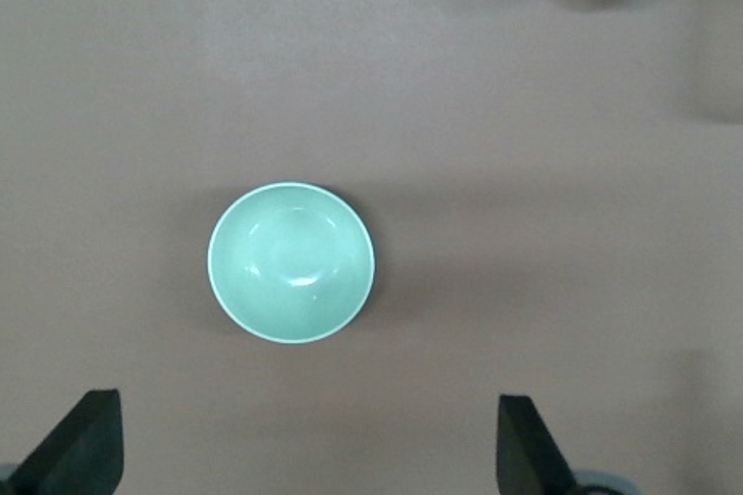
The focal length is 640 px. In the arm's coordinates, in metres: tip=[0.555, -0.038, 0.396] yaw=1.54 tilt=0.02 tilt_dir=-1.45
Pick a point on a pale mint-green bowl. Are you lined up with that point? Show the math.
Pale mint-green bowl: at (289, 254)
Where the gripper would land: (352, 189)
Error right in the picture ≈ -0.055 m
Error up in the picture ≈ -0.057 m
Picture right, in the arm's axes = (cos(yaw), sin(yaw)) = (cos(1.54), sin(1.54)) = (0.031, 1.000)
Picture up, in the arm's axes = (-sin(yaw), cos(yaw)) = (-1.000, 0.031)
Move = error right × picture right + error up × picture up = -0.055 × (0.031, 1.000) + (-0.057) × (-1.000, 0.031) = (0.055, -0.057) m
New position = tip + move = (0.555, -0.038) + (0.055, -0.057) = (0.610, -0.095) m
Distance to move = √(0.055² + (-0.057)²) = 0.079 m
Lined up (within 0.02 m)? 0.079 ≥ 0.02, so no
